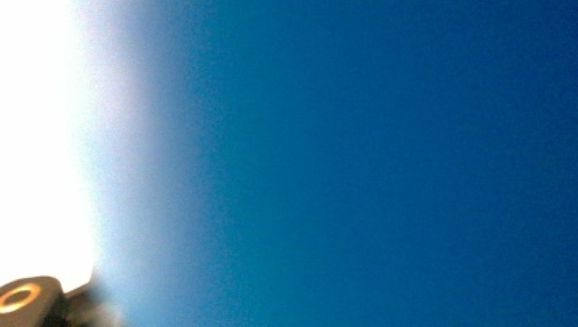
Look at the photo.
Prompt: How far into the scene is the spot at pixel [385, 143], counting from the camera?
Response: roughly 35 millimetres

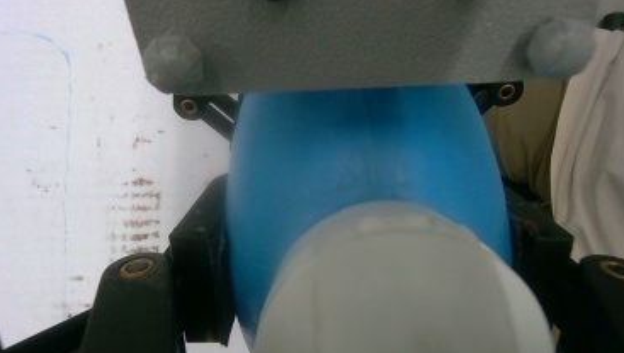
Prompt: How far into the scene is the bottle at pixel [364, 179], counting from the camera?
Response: roughly 69 millimetres

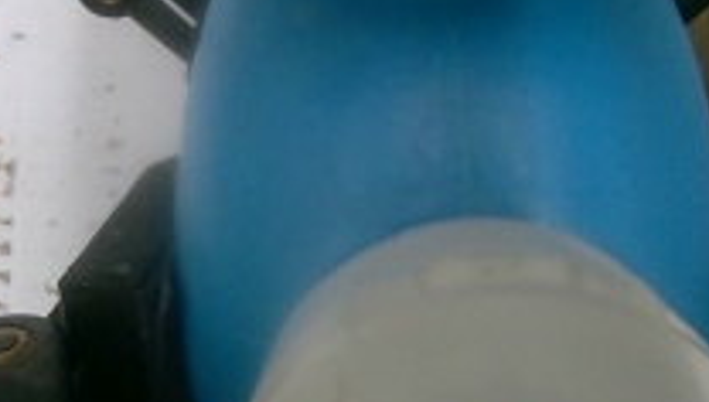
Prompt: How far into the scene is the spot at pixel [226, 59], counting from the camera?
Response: roughly 80 millimetres

